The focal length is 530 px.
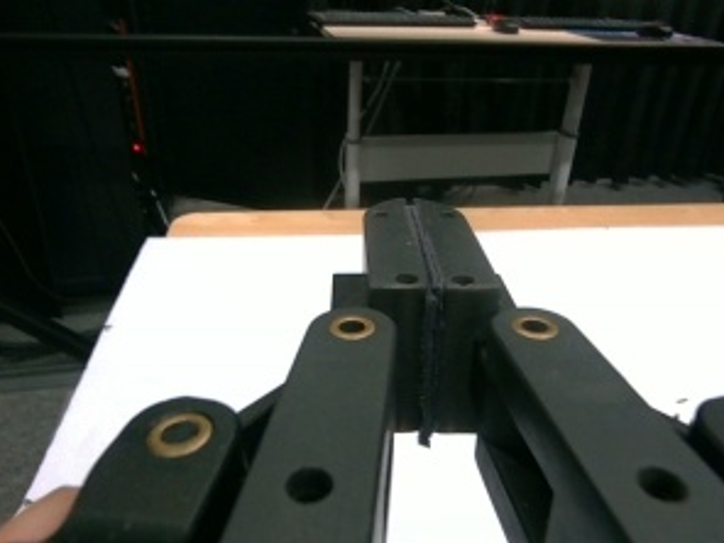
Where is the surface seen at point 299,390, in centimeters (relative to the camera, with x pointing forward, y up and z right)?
(6.5, -1.5, -0.8)

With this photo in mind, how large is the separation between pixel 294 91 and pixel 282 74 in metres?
0.07

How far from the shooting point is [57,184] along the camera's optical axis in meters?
1.26

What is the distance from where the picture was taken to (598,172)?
8.794 feet

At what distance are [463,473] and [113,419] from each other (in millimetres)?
170

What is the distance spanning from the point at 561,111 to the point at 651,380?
2277mm

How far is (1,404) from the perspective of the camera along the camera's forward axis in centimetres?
117.8

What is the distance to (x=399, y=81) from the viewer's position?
7.158ft

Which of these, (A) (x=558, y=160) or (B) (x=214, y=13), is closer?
(B) (x=214, y=13)

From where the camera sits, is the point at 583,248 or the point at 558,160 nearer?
the point at 583,248

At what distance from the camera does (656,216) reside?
0.54 metres

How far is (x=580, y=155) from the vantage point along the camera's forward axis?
2.62 meters

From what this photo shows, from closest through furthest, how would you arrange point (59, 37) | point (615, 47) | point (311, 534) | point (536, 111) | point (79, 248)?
1. point (311, 534)
2. point (59, 37)
3. point (615, 47)
4. point (79, 248)
5. point (536, 111)

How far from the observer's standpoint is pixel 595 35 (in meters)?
1.30

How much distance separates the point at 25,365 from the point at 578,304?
1.35m

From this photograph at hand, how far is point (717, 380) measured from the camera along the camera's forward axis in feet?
0.99

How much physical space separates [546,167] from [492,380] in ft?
6.62

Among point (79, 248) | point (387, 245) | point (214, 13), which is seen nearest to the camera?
point (387, 245)

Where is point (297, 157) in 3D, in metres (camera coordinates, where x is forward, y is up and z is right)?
(1.965, 0.421, -0.239)

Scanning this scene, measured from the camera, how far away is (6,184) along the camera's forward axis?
1.18m

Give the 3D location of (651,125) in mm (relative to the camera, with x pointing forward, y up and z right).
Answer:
(2578, 720, 1433)

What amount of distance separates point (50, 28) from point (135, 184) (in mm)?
381

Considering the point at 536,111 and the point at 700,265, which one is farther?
the point at 536,111
